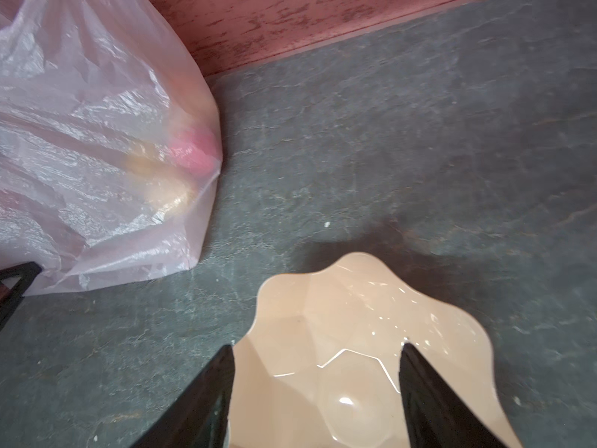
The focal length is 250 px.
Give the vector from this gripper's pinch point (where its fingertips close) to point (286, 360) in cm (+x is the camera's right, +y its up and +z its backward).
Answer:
(-1.6, -8.7, -17.7)

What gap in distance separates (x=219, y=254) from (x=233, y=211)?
2.42 inches

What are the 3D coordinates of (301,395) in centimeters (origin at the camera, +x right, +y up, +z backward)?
(0.4, -16.8, -26.8)

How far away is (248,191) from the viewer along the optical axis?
37.7 cm

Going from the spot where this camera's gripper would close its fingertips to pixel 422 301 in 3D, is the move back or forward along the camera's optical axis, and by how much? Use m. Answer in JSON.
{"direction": "forward", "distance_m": 0.111}

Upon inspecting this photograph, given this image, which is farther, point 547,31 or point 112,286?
point 112,286

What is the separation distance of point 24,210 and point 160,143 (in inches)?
6.13

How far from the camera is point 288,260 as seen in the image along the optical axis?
1.062 ft

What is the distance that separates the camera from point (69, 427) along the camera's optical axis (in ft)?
1.288

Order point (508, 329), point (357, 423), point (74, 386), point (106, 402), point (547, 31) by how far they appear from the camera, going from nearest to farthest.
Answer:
point (508, 329)
point (357, 423)
point (547, 31)
point (106, 402)
point (74, 386)

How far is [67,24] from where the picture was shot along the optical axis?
26.0cm

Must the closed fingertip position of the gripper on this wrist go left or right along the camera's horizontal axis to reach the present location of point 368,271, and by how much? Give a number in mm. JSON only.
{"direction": "right", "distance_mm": 59}

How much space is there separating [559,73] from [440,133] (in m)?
0.130

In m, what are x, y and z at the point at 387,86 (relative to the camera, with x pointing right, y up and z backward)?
(0.121, 0.174, -0.331)

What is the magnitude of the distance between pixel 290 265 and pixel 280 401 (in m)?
0.135

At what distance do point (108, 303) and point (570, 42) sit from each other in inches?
27.57

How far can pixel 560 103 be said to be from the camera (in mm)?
246

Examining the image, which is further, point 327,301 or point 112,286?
point 112,286

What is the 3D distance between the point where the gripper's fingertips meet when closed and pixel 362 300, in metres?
0.168

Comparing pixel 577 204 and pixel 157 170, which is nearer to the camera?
pixel 577 204

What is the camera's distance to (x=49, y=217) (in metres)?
0.309

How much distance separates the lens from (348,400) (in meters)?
0.254

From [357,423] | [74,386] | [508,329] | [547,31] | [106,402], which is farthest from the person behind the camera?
[74,386]

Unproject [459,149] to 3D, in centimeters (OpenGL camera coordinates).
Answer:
(18.4, 8.0, -27.5)

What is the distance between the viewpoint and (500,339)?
22.1 cm

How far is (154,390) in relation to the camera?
0.352 metres

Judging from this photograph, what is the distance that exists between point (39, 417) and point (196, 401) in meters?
0.553
